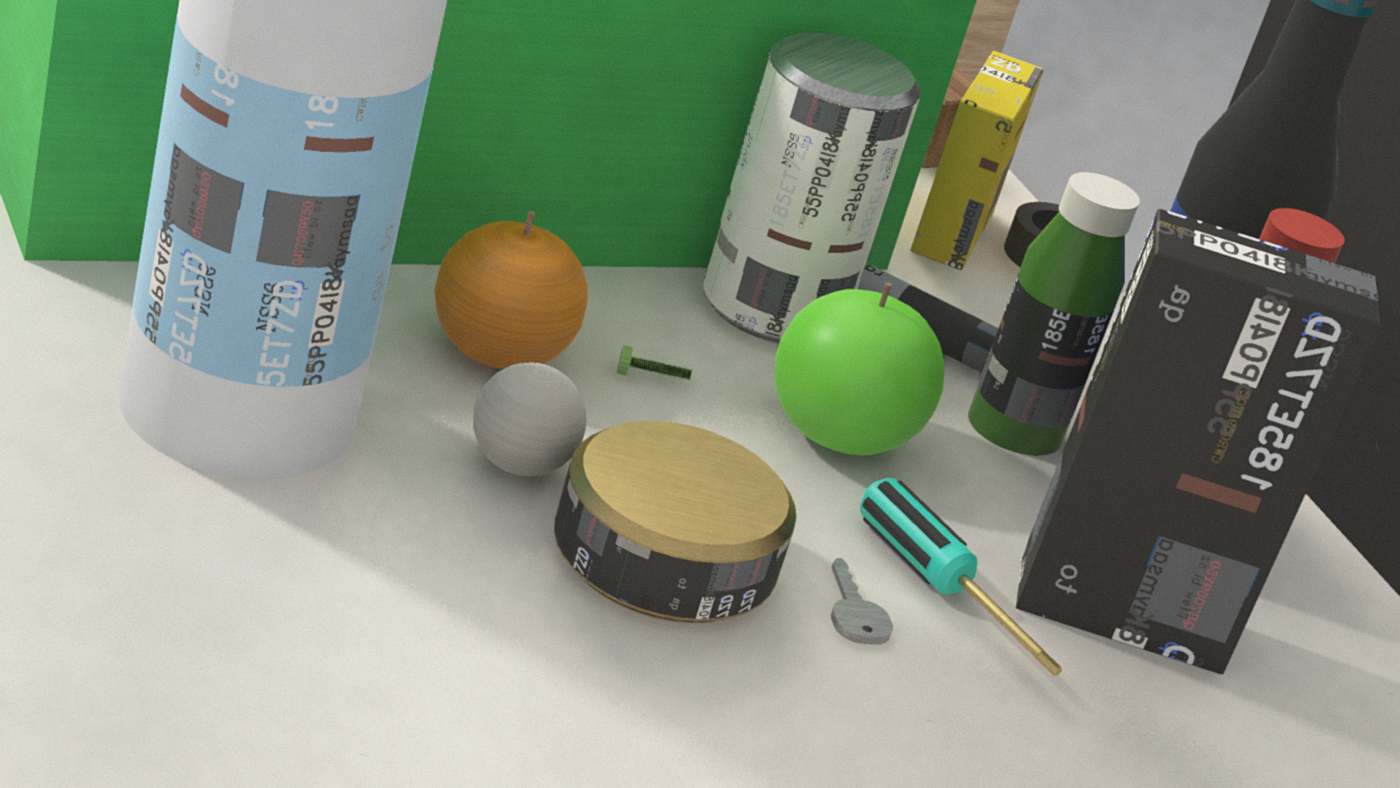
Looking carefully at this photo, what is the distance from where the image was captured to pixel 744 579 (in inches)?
34.46

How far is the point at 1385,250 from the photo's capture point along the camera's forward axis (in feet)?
4.977

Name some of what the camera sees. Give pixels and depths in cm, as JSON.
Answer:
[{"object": "screwdriver", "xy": [935, 551], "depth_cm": 93.1}, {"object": "ball", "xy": [529, 419], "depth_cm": 90.7}]

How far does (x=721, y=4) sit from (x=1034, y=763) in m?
0.358

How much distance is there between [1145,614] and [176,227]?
38.5 cm

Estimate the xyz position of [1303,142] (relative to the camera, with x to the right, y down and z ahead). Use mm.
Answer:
(240, -100, 980)

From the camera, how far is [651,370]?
3.333ft

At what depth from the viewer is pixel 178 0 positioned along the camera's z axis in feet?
3.077

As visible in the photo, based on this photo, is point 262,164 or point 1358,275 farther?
point 1358,275

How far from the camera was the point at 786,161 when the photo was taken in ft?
3.372

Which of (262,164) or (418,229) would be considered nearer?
(262,164)

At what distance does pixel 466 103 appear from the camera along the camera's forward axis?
3.329 feet

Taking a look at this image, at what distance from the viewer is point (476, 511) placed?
907 millimetres

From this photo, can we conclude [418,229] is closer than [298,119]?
No

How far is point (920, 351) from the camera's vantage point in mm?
978

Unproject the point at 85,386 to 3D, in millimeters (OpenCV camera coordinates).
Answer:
(-227, -3, 912)

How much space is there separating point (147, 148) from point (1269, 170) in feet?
1.458

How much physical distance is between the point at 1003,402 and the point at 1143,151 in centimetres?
264.0
